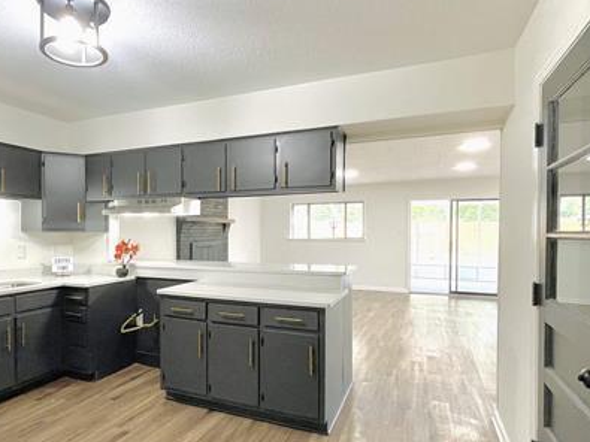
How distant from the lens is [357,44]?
8.54 ft

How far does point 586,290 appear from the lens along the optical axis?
63.2 inches

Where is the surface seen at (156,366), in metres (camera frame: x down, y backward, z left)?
(1.46, -3.69, 1.40)

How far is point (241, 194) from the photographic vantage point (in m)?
3.47

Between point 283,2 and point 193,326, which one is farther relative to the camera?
point 193,326

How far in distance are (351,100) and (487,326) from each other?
14.1 ft

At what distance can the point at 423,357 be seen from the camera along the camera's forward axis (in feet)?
14.4

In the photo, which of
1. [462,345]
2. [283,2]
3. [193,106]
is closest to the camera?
[283,2]

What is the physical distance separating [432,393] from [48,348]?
3336 mm

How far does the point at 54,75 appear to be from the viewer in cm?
281

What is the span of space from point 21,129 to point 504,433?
4.65 meters

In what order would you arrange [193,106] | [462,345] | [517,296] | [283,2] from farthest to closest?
1. [462,345]
2. [193,106]
3. [517,296]
4. [283,2]

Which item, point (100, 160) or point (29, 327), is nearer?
point (29, 327)

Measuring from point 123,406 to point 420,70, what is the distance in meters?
3.32

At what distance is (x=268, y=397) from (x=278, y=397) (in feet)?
0.27

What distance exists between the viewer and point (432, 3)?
219cm

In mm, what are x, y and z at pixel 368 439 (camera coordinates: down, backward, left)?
(1444, -2595, -460)

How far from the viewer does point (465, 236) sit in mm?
8507

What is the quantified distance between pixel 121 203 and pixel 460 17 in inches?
125

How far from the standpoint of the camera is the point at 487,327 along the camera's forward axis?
579cm

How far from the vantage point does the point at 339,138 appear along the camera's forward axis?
3.26m

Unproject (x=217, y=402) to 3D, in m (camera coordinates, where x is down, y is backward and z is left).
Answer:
(1.38, -2.86, 0.60)

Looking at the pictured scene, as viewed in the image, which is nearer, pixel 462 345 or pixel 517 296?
pixel 517 296
